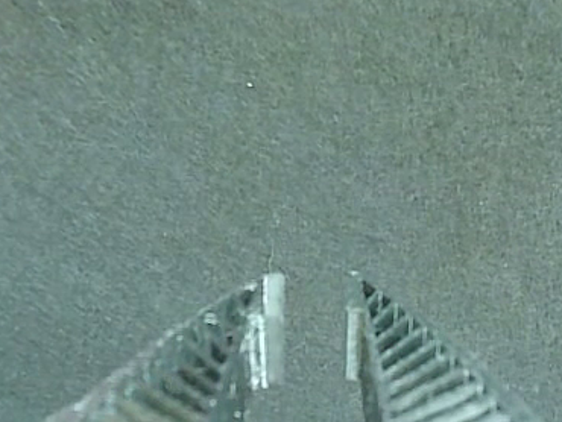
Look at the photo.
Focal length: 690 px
Tell me the distance from the viewpoint to the surface at (295, 403).
1: 0.372 m
2: 0.207 m
=> 2
What's farther from the viewpoint: the surface at (457, 6) or the surface at (403, 369)?
1: the surface at (457, 6)
2: the surface at (403, 369)
=> 1
what depth is the surface at (538, 164) at
1: 0.186 m
2: 0.297 m
=> 1
In this picture, how far from the camera is the surface at (543, 345)?
1: 0.195 m
2: 0.096 m
=> 1
